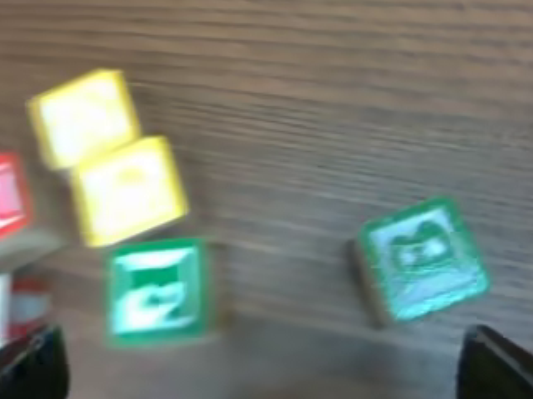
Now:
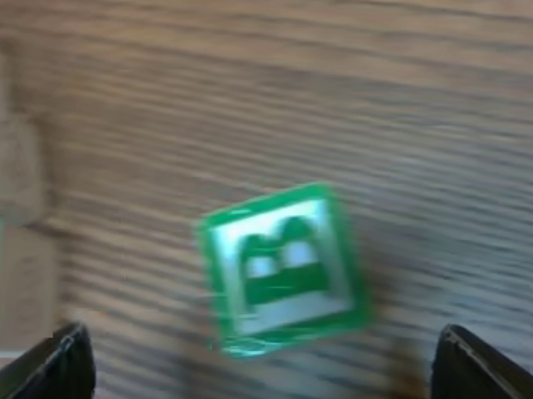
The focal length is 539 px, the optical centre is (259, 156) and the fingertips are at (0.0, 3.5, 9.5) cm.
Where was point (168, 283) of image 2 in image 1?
[309, 279]
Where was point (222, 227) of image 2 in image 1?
[375, 232]
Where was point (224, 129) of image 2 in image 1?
[336, 158]
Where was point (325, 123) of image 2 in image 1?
[413, 149]
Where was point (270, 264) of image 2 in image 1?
[414, 255]
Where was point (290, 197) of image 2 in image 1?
[422, 208]
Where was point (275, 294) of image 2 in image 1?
[419, 276]
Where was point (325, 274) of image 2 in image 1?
[454, 260]
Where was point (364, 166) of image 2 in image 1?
[448, 181]
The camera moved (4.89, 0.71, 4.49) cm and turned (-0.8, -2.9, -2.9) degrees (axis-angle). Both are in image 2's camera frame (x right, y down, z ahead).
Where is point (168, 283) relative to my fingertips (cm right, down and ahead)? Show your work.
In image 1: (309, 279)
Lens distortion: small
Corrected for the turn = (309, 279) rotated by (0.8, 2.9, 2.9) degrees = (330, 275)
Parallax in x = 330 - 168 = 162 px
Pixels from centre = 330 - 259 = 71 px
Depth = (focal length * move right - pixels from centre * move ahead) / parallax = (539 * 4.89 - 71 * 4.49) / 162 = (2635.71 - 318.79) / 162 = 2316.92 / 162 = 14.3 cm
Right of the camera = (x - centre x) * depth / focal length = (168 - 259) * 14.3 / 539 = -2.4 cm
Down from the camera = (y - centre y) * depth / focal length = (283 - 156) * 14.3 / 539 = 3.4 cm
Offset = (right, down, depth) - fingertips = (-2.4, 3.4, 14.3) - (0.0, 3.5, 9.5) = (-2.4, -0.1, 4.8) cm
Would the fingertips close on that exact spot? no
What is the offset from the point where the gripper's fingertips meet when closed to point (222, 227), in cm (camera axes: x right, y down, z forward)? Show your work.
In image 1: (375, 232)
Lens distortion: small
Corrected for the turn = (375, 232) rotated by (0.8, 2.9, 2.9) degrees = (400, 232)
Parallax in x = 400 - 222 = 178 px
Pixels from centre = 400 - 259 = 141 px
Depth = (focal length * move right - pixels from centre * move ahead) / parallax = (539 * 4.89 - 141 * 4.49) / 178 = (2635.71 - 633.09) / 178 = 2002.62 / 178 = 11.3 cm
Right of the camera = (x - centre x) * depth / focal length = (222 - 259) * 11.3 / 539 = -0.8 cm
Down from the camera = (y - centre y) * depth / focal length = (227 - 156) * 11.3 / 539 = 1.5 cm
Offset = (right, down, depth) - fingertips = (-0.8, 1.5, 11.3) - (0.0, 3.5, 9.5) = (-0.8, -2.0, 1.8) cm
Would the fingertips close on that exact spot? no
